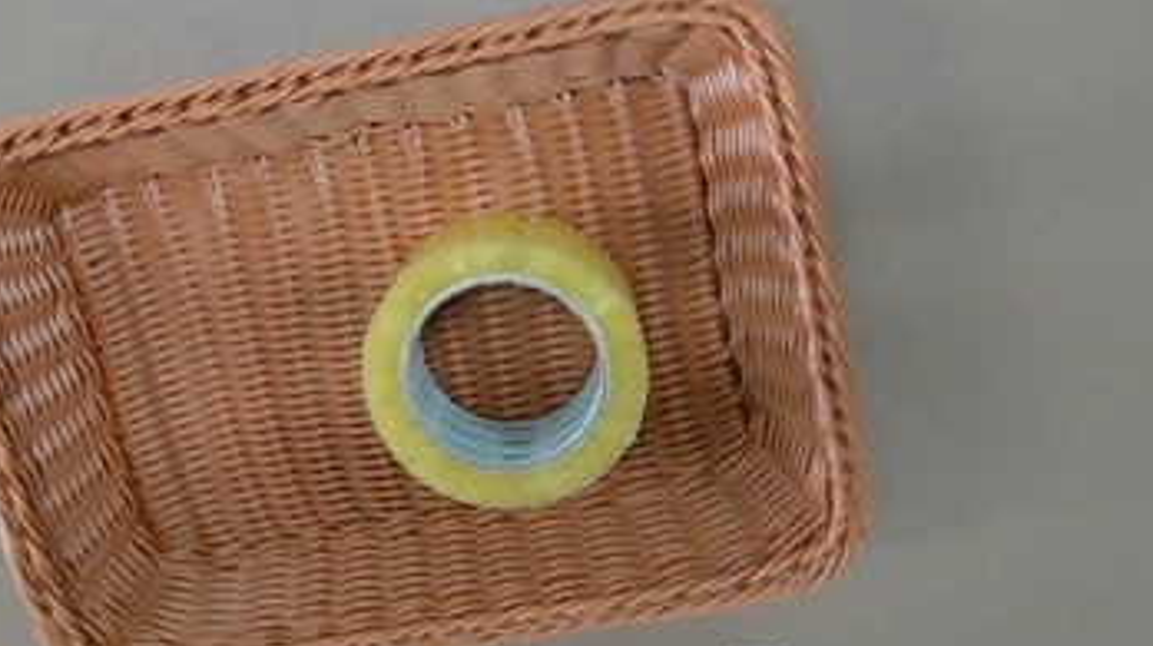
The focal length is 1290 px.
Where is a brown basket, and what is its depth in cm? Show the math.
Pixel: (164, 266)
Edges: (338, 58), (455, 643)
Size in the image = √((455 − 338)² + (643 − 58)²) = 597 px
Actual size ≈ 23.9 cm
Distance = focal length × actual size / size in the image = 1290 × 23.9 / 597 = 51.6 cm
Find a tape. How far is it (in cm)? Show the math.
Pixel: (465, 455)
Edges: (506, 216), (506, 508)
Size in the image = 508 − 216 = 292 px
Actual size ≈ 11.6 cm
Distance = focal length × actual size / size in the image = 1290 × 11.6 / 292 = 51.2 cm
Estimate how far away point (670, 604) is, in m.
0.508
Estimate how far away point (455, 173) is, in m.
0.541
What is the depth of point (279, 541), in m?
0.578
